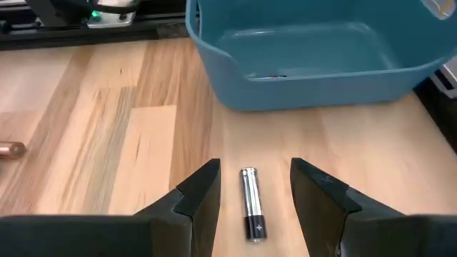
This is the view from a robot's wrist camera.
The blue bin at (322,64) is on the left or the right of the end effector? Right.
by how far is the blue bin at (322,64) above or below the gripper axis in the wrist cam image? Up: 0.035 meters.
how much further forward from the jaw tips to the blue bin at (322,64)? 0.153 meters.
